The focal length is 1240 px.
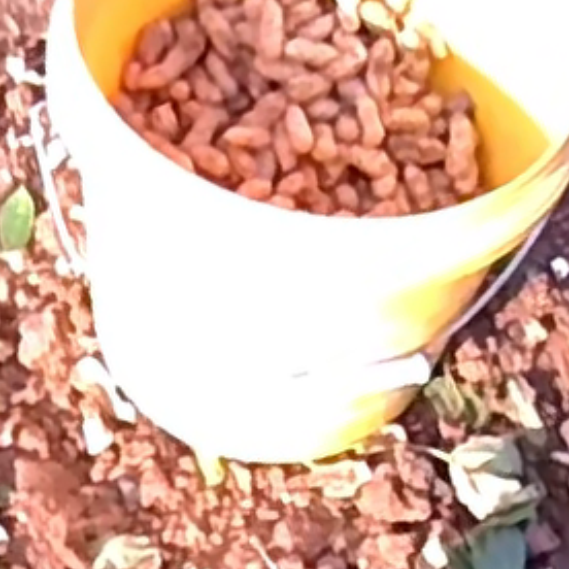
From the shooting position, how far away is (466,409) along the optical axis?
2.511 feet

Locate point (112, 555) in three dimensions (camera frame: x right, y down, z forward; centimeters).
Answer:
(-9.8, 15.4, 71.3)

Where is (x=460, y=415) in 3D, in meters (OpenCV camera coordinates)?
(0.108, 0.080, 0.764)

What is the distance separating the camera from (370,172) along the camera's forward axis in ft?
2.298

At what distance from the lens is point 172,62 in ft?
2.311

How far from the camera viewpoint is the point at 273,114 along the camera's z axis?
0.692 m

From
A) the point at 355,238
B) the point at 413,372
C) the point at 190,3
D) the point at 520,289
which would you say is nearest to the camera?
the point at 355,238

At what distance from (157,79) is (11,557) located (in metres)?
0.285

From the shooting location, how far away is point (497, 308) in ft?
2.615

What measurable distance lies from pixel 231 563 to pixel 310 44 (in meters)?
0.296

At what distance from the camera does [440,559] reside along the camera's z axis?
27.67 inches

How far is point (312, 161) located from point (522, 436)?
0.217 m

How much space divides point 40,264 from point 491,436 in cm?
30.7

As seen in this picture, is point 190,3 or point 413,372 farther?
point 190,3

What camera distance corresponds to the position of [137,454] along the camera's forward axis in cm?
75.9

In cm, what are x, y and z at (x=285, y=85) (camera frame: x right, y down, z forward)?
(0.1, -11.2, 69.5)

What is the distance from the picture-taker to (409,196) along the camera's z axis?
712 mm

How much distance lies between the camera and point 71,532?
2.339 ft

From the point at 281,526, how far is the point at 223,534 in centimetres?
3.4

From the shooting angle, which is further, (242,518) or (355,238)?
(242,518)

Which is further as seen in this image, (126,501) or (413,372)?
(126,501)

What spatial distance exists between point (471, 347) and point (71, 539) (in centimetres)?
26.7

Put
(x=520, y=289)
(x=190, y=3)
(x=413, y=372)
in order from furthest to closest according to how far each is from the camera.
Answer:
(x=520, y=289)
(x=190, y=3)
(x=413, y=372)
